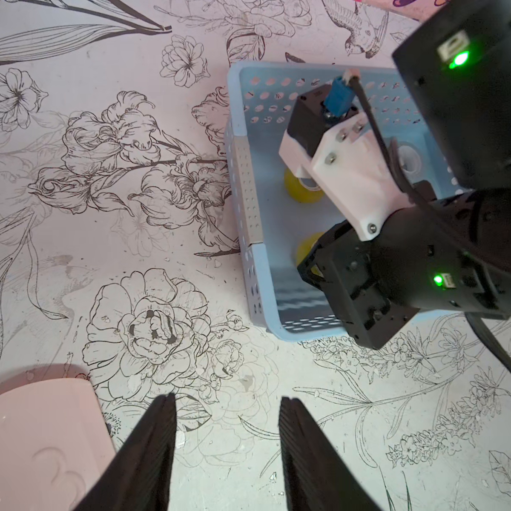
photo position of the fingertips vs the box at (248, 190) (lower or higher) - lower
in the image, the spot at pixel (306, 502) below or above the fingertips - below
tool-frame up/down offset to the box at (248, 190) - 3 cm up
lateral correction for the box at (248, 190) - right
